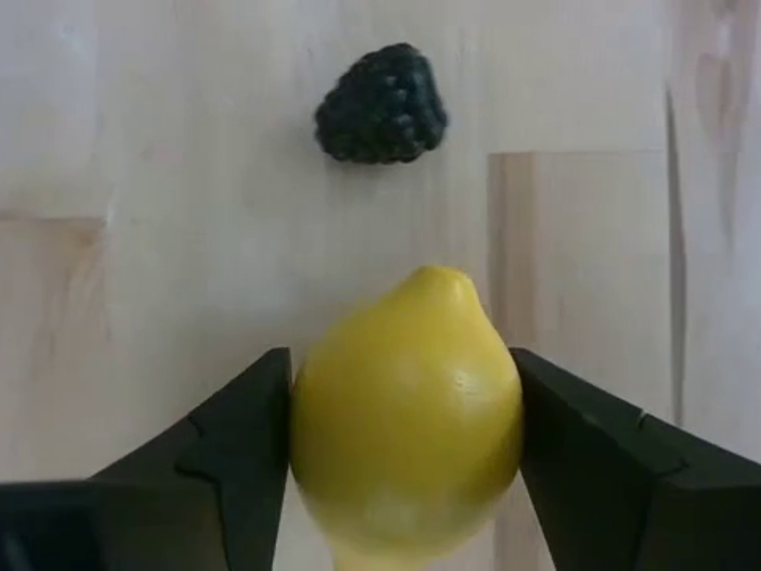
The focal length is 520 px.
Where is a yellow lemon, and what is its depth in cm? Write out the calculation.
Pixel: (408, 403)
Endpoints: (347, 317), (465, 539)
Apparent size = √((465 − 347)² + (539 − 317)²) = 251 px
Real size ≈ 4.3 cm
Depth = focal length × real size / apparent size = 520 × 4.3 / 251 = 8.9 cm
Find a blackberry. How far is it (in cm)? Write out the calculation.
Pixel: (381, 113)
Endpoints: (316, 131), (436, 91)
Apparent size = √((436 − 316)² + (131 − 91)²) = 126 px
Real size ≈ 2.6 cm
Depth = focal length × real size / apparent size = 520 × 2.6 / 126 = 10.7 cm
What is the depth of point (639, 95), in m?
0.123
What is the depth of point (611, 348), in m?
0.122
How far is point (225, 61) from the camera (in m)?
0.120
